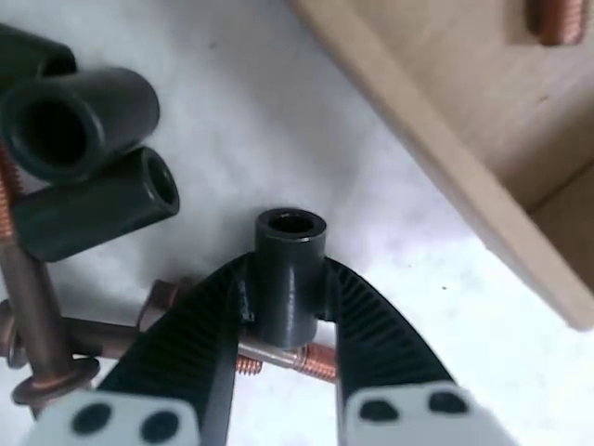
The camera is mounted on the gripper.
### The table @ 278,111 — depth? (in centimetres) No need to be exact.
Around 10 centimetres.

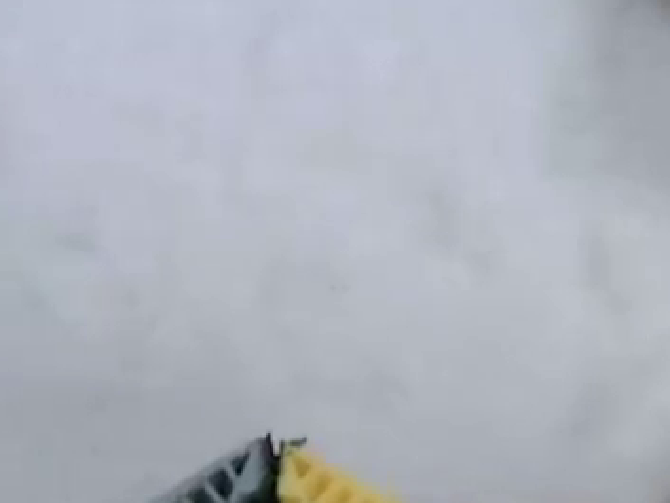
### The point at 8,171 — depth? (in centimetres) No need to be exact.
Around 15 centimetres.

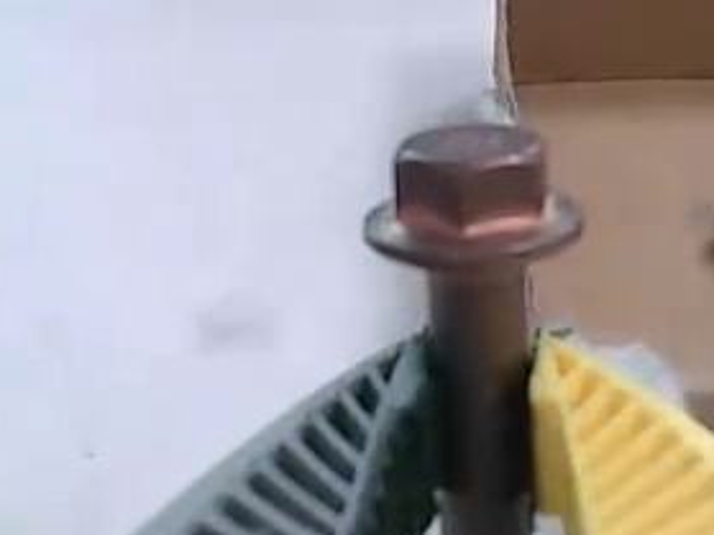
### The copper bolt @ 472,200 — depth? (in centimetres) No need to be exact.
Around 11 centimetres.

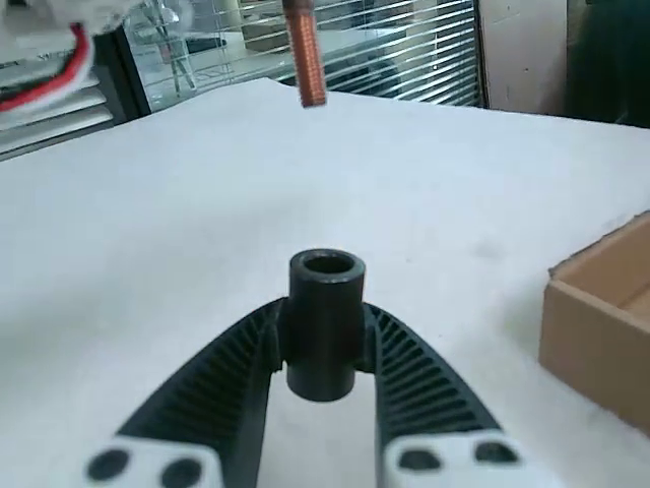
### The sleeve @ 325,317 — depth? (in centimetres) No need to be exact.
Around 11 centimetres.

